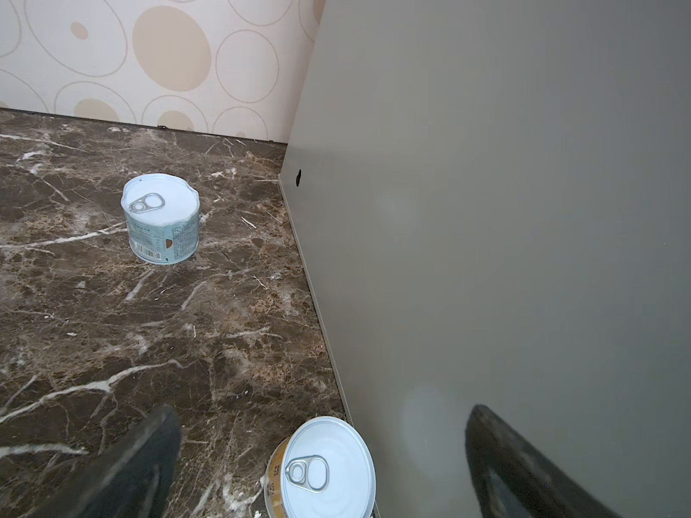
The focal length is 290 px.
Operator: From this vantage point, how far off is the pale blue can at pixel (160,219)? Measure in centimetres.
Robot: I'd say 28.0 centimetres.
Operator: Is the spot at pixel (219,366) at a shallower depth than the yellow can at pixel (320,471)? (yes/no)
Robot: No
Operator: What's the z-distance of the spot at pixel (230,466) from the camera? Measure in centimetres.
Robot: Roughly 24.1 centimetres from the viewpoint.
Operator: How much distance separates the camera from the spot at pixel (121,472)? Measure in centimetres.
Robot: Depth: 6.5 centimetres.
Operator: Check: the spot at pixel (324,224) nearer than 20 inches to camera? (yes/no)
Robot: Yes
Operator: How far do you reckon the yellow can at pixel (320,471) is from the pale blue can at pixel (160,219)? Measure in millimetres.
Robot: My estimate is 259 millimetres.
